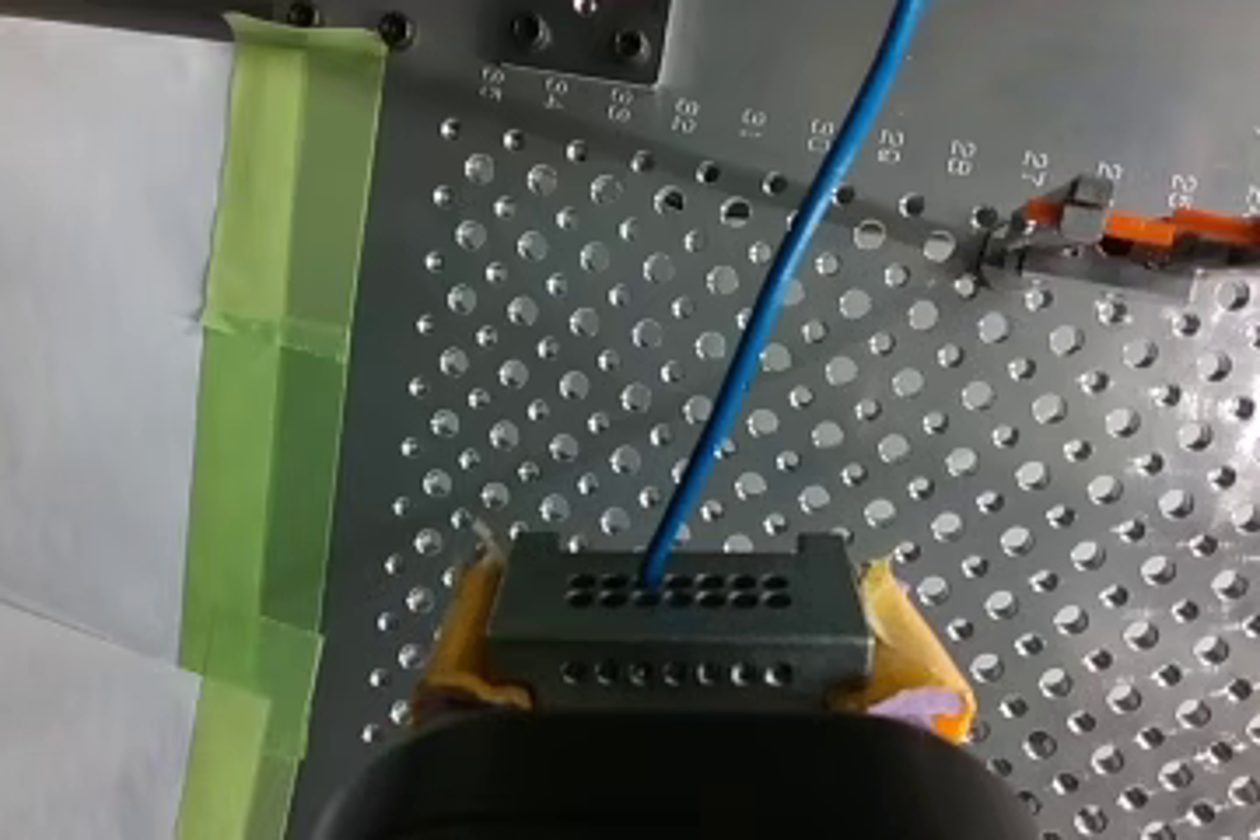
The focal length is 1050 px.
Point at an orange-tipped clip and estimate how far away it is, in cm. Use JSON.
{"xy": [1170, 232], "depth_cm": 14.6}
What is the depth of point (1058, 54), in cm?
29.1
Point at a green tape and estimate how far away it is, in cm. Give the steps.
Location: (274, 351)
Edge pixels: (198, 425), (337, 437)
Apparent size = √((337 - 198)² + (437 - 425)²) = 140 px
True size ≈ 4.9 cm
Depth = focal length · true size / apparent size = 1050 · 4.9 / 140 = 36.8 cm
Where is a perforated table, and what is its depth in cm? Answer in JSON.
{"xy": [1142, 526], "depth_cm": 30.7}
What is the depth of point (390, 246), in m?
0.33
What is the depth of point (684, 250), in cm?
31.6
